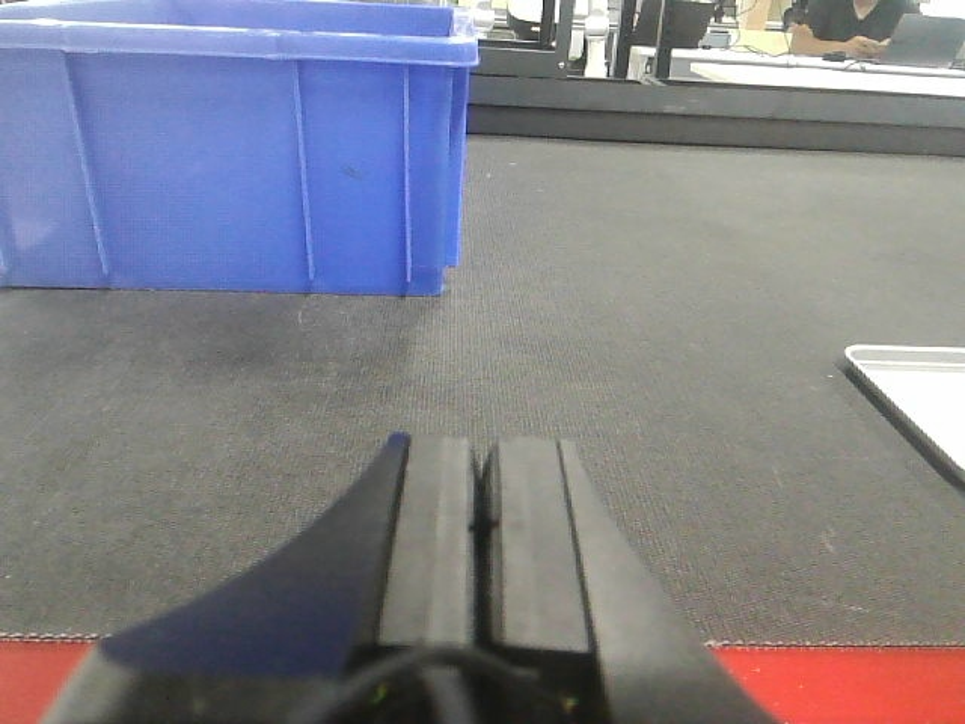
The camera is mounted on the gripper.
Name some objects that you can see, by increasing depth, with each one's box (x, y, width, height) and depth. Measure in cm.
white tray: [844, 344, 121, 139]; 43.4 cm
blue plastic bin: [0, 0, 478, 294]; 45.8 cm

